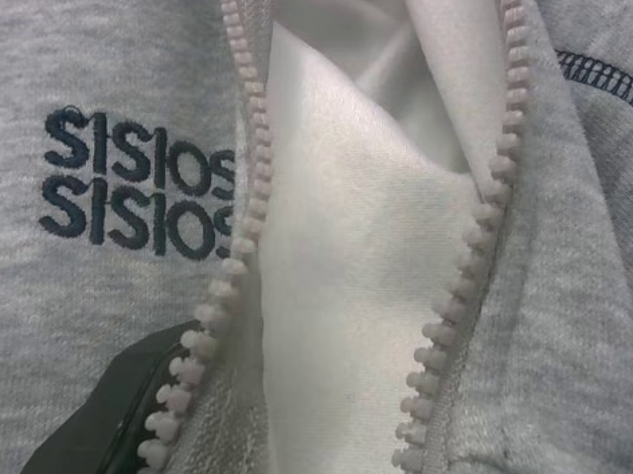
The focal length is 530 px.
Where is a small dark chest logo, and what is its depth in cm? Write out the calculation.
Position in the image: (163, 218)
Edge pixels: (61, 171), (232, 200)
Apparent span = √((232 - 61)² + (200 - 171)²) = 173 px
Physical span ≈ 3.0 cm
Distance from the camera = focal length × physical span / apparent span = 530 × 3.0 / 173 = 9.2 cm
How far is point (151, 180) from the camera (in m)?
0.095
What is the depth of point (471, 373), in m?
0.072
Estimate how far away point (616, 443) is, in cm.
7.0
